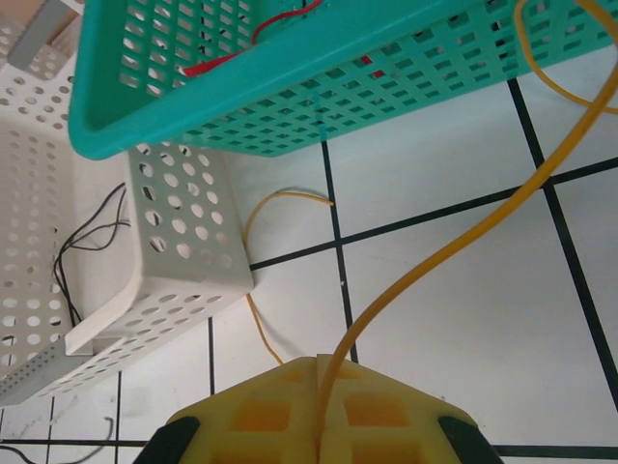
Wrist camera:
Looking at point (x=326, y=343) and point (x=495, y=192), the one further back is point (x=326, y=343).
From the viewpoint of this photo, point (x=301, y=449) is 5.5cm away.
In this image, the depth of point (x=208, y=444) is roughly 5.7cm.
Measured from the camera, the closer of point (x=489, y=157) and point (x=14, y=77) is point (x=489, y=157).
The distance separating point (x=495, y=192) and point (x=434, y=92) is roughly 5.2cm.
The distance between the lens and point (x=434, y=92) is 17.0cm.
